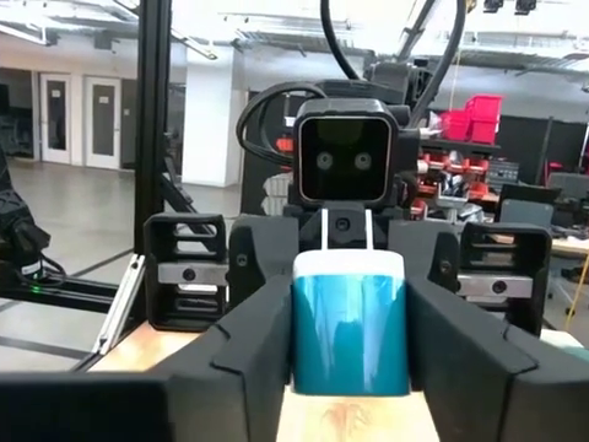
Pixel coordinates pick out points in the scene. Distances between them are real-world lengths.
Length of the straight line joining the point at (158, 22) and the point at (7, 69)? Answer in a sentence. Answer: The Euclidean distance from the point at (158, 22) to the point at (7, 69) measures 576.7 centimeters.
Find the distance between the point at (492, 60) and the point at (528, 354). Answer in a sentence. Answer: In the real scene, the point at (492, 60) and the point at (528, 354) are separated by 518.1 centimeters, point to point.
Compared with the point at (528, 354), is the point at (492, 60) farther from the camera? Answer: yes
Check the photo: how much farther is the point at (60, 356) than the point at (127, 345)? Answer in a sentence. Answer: Along the optical axis, the point at (60, 356) is offset behind the point at (127, 345) by 139.4 centimeters.
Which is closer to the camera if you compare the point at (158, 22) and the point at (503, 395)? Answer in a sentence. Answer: Of the point at (503, 395) and the point at (158, 22), the one nearer the lens is the point at (503, 395).
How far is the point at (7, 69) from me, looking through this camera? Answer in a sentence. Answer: The distance between the lens and the point at (7, 69) is 497.1 centimeters.
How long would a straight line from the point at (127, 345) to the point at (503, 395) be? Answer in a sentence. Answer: Measured in 3D, the distance from the point at (127, 345) to the point at (503, 395) is 57.7 centimeters.
